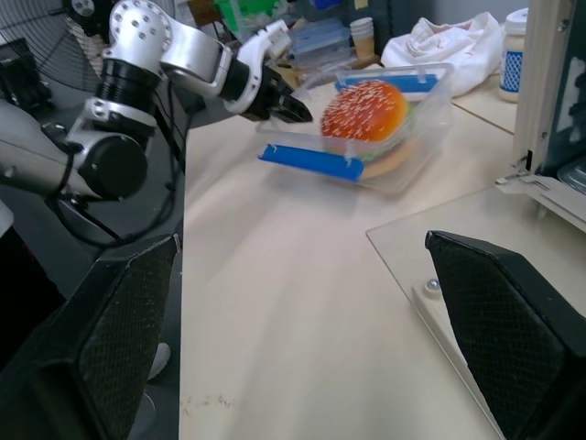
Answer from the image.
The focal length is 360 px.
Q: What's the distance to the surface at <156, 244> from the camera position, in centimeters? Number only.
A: 8.2
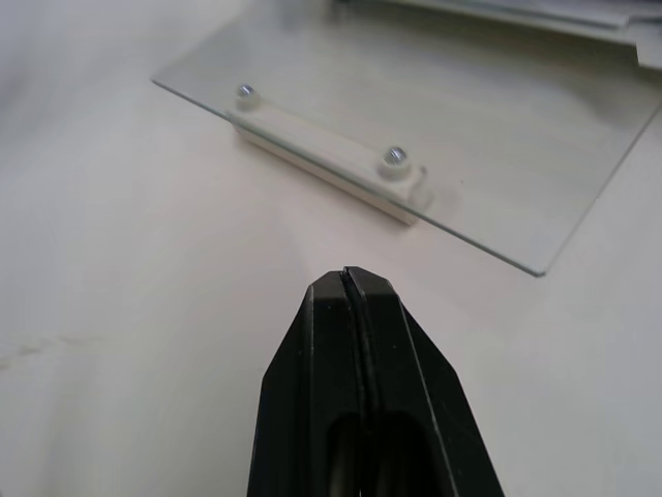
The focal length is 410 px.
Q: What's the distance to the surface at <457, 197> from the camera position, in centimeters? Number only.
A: 17.0
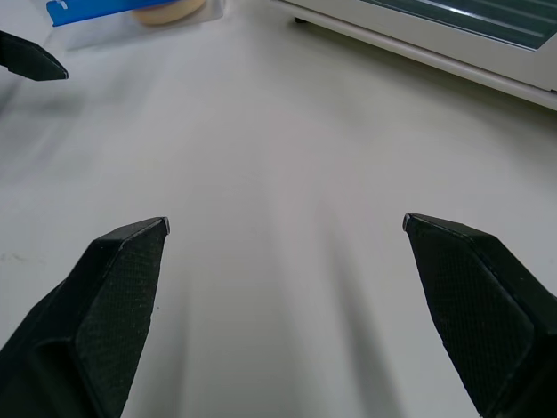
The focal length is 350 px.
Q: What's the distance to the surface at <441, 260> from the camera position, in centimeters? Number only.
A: 8.4
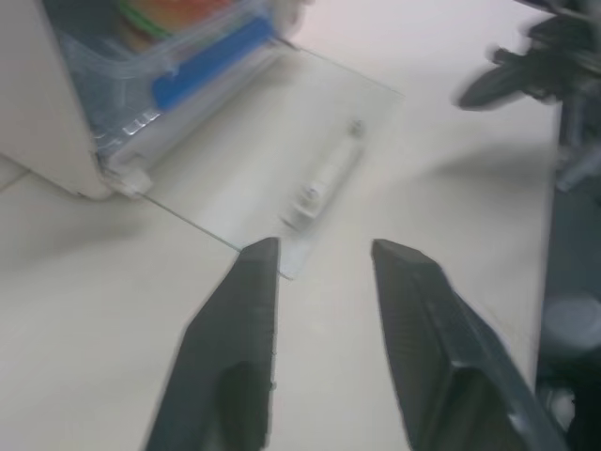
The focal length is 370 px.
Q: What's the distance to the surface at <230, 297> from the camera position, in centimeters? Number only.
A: 6.9
